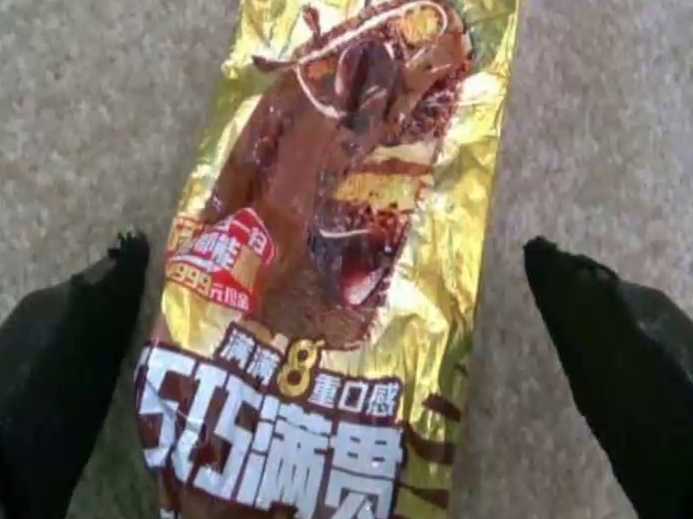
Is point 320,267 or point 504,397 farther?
point 504,397

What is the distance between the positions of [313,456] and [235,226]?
39 millimetres

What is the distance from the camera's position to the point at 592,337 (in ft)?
0.351

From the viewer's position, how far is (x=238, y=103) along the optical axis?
11.3 cm

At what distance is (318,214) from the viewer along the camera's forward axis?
0.357 feet

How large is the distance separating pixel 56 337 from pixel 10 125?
0.061 m

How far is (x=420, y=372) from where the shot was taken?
0.334ft

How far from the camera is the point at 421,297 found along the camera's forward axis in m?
0.106

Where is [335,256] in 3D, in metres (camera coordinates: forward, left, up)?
(0.107, 0.003, 0.001)

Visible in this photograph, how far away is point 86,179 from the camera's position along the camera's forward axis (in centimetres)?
11.9

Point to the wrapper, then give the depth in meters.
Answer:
[332,284], 0.105 meters

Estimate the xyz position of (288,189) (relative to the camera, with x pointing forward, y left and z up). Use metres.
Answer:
(0.109, 0.013, 0.012)

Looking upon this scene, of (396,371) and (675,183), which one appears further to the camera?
(675,183)

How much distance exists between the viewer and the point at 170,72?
0.133 meters

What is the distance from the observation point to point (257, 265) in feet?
0.333

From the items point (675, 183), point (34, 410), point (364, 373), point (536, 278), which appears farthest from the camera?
point (675, 183)

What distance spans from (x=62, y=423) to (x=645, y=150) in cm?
17.6

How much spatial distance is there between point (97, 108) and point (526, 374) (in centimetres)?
12.8
